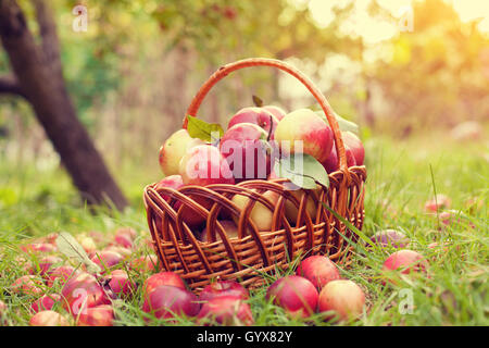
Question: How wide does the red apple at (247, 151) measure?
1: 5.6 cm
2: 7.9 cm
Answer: 2

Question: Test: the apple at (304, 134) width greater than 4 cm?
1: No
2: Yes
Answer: 2

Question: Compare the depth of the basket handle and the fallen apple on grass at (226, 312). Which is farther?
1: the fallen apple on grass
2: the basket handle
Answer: 2

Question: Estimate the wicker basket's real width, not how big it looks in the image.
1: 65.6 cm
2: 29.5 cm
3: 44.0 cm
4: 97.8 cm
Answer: 2

